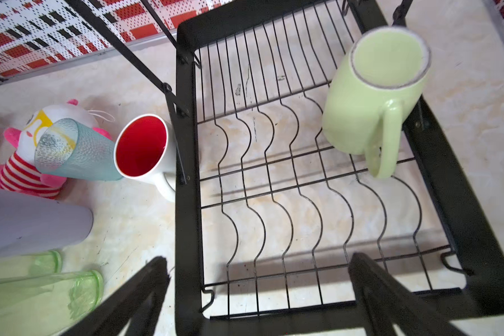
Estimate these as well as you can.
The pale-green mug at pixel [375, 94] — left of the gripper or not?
No.
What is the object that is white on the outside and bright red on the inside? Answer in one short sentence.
It is a mug.
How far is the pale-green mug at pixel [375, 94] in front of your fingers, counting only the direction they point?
About 96 mm.
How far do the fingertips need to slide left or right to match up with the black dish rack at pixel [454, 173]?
Right 182 mm.
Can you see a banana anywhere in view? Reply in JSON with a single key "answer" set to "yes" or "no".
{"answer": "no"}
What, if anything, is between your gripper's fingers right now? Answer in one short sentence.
My gripper isn't holding anything.
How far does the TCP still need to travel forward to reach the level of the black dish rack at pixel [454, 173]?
About 93 mm.
